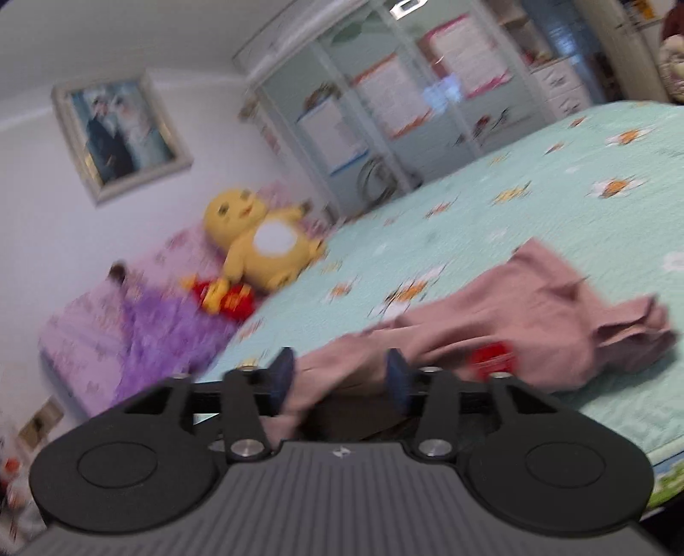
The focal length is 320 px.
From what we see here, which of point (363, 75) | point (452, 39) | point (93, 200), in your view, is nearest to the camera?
point (93, 200)

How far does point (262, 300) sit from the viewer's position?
4.919 feet

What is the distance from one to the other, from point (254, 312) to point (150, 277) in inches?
19.87

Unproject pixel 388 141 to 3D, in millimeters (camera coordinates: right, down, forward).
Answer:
(367, -1133, 2442)

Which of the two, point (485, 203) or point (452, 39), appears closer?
point (485, 203)

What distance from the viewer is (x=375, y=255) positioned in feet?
3.543

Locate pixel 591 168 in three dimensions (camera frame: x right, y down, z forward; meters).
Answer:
(0.651, -0.293, 0.617)

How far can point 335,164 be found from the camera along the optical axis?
8.864 feet

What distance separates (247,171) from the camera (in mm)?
2162

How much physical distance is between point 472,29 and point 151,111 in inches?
92.34

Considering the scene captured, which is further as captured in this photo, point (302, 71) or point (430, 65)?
point (302, 71)

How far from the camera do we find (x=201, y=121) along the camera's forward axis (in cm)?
193.4

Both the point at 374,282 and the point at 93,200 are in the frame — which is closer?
the point at 374,282

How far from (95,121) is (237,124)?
3.937ft

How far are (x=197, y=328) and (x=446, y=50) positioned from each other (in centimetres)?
246.3

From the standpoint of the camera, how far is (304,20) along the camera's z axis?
2.065m

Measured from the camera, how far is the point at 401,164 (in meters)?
2.504

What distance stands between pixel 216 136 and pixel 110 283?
1.402 metres

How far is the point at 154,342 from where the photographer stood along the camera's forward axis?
1.019m

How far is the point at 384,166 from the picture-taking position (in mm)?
2561

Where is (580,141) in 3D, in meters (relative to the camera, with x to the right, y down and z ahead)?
(0.835, -0.488, 0.817)

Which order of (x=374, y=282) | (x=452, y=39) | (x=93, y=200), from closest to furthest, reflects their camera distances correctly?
(x=374, y=282) < (x=93, y=200) < (x=452, y=39)

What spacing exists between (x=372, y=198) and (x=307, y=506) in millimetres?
2817
